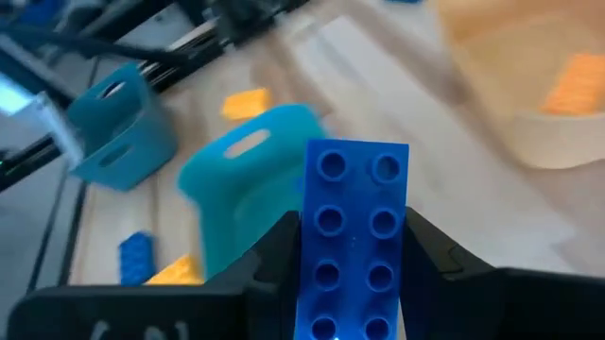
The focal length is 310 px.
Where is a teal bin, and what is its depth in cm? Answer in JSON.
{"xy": [240, 179], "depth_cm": 32.4}
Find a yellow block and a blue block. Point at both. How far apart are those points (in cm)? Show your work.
Yellow block: at (247, 104), depth ≈ 41.1 cm
Blue block: at (355, 170), depth ≈ 8.8 cm
Gap in the image plane ≈ 13.3 cm
Depth gap = 41.1 - 8.8 = 32.3 cm
Straight-line distance = sqrt(gap in the image plane^2 + depth gap^2) = sqrt(13.3^2 + 32.3^2) = 34.9 cm
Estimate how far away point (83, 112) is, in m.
0.507
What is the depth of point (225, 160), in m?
0.304
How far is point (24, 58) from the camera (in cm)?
48.4
